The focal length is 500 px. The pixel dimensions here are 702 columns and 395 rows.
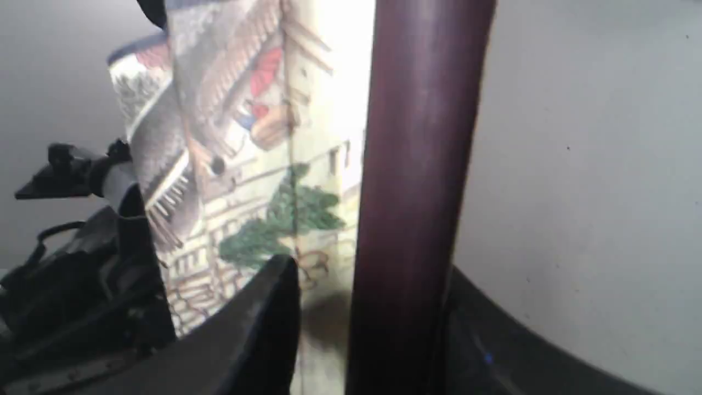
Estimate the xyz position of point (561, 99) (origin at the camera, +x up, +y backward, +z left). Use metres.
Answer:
(0.044, -0.319, -0.135)

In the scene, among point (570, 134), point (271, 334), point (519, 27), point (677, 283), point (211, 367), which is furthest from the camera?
point (519, 27)

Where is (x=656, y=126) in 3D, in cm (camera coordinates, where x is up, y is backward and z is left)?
(2.0, -24.5, -15.1)

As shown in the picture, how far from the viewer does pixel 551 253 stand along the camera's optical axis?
0.308 meters

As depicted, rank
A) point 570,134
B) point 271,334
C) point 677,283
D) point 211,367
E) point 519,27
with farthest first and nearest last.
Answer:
point 519,27
point 570,134
point 677,283
point 271,334
point 211,367

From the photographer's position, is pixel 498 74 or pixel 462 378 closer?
pixel 462 378

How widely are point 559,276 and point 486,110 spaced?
0.533ft

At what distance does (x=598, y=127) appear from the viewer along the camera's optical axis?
0.284 meters

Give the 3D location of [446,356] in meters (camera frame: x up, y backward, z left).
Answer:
(-0.034, -0.088, -0.017)

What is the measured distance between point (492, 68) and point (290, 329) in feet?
1.165

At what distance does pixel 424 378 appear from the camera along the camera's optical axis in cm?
9.5

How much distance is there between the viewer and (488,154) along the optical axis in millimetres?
398

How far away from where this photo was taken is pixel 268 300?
0.087 meters

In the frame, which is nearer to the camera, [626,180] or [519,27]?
[626,180]

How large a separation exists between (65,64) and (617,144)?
4.974 feet

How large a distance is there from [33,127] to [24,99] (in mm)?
86

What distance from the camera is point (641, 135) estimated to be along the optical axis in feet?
0.831

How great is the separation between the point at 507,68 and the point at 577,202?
0.139 m

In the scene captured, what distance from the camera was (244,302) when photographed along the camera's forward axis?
8.8cm

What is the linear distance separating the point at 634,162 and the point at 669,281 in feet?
0.205

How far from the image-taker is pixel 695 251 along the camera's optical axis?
0.215m

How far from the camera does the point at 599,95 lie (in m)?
0.287
